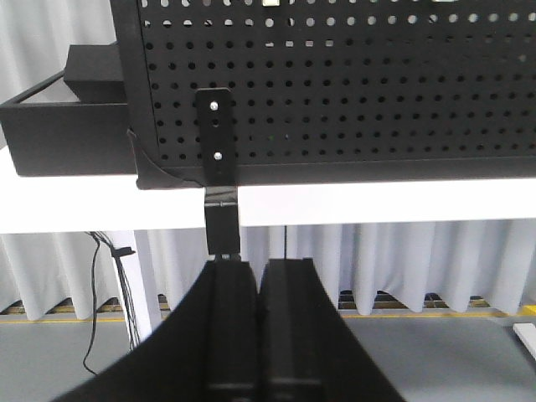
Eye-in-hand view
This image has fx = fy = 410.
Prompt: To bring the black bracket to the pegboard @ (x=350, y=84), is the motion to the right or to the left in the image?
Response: Right.

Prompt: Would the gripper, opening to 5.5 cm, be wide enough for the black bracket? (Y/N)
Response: Y.

